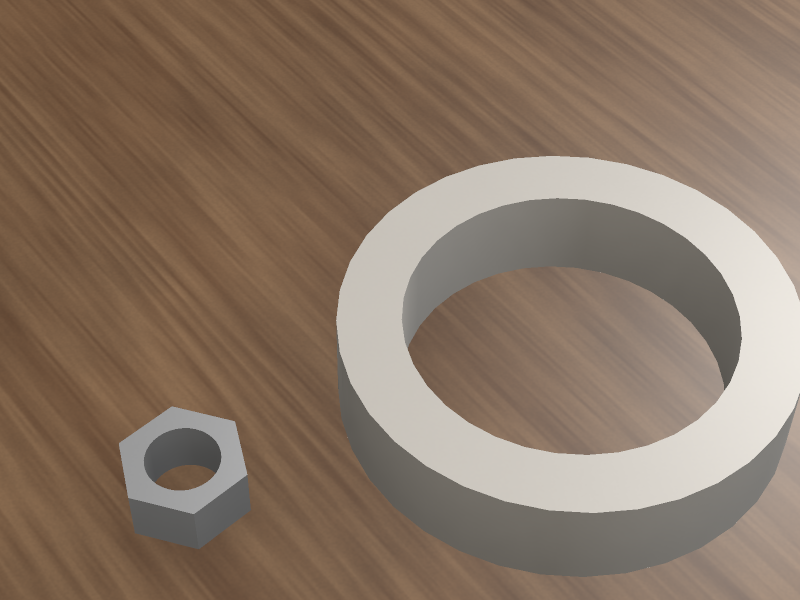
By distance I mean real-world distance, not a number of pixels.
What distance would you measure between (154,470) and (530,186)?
11.2 cm

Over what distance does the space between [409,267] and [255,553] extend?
7.4 centimetres

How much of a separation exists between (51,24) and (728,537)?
9.58 inches

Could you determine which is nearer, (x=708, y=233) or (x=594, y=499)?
(x=594, y=499)

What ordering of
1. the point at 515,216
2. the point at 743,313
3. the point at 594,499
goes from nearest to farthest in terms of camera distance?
1. the point at 594,499
2. the point at 743,313
3. the point at 515,216

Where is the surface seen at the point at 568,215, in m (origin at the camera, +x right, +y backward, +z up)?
(0.041, -0.411, 0.020)

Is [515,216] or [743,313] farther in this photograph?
[515,216]

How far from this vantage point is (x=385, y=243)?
39.6cm

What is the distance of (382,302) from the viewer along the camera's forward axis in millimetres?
384

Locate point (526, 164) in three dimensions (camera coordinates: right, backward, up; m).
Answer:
(0.031, -0.414, 0.033)

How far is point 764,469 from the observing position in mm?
368

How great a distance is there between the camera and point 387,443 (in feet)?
1.19

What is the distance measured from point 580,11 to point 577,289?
0.11 metres

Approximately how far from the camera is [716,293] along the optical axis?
396 millimetres

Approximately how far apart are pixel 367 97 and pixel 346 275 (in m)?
0.09

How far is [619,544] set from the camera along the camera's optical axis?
0.36m

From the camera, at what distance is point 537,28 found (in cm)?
48.6

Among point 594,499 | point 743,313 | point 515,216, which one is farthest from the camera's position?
point 515,216

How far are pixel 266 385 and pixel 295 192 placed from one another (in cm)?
6.4

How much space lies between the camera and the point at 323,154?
45.1cm

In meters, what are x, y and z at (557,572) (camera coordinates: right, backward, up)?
(0.034, -0.364, -0.058)

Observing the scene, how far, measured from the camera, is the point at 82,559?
0.37m

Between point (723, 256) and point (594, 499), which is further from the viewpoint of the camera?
point (723, 256)
